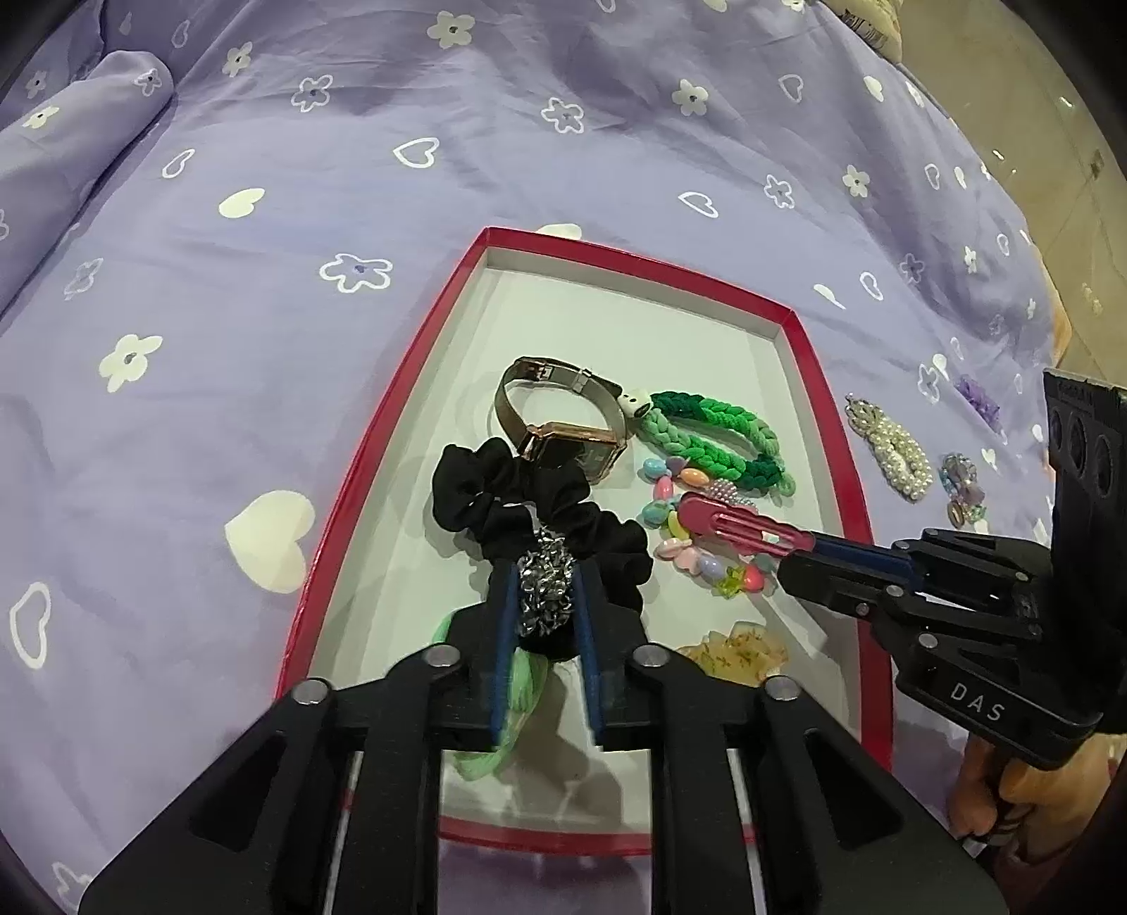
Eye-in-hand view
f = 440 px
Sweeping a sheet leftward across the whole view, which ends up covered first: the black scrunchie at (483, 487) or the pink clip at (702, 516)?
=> The pink clip
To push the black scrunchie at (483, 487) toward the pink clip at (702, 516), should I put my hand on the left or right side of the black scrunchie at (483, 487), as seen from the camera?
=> Left
